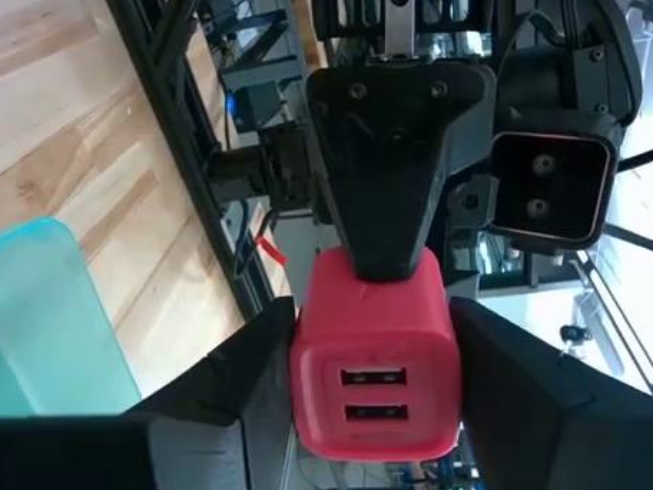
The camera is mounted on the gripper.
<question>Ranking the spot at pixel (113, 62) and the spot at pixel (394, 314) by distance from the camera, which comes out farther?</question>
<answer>the spot at pixel (113, 62)</answer>
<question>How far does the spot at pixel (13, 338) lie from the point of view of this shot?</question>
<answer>27.1 cm</answer>
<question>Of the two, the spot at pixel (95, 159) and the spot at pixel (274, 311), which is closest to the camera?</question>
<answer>the spot at pixel (274, 311)</answer>
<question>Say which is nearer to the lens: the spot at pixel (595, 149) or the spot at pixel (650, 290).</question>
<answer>the spot at pixel (595, 149)</answer>
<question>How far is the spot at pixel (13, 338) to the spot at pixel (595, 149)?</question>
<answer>31.2 cm</answer>
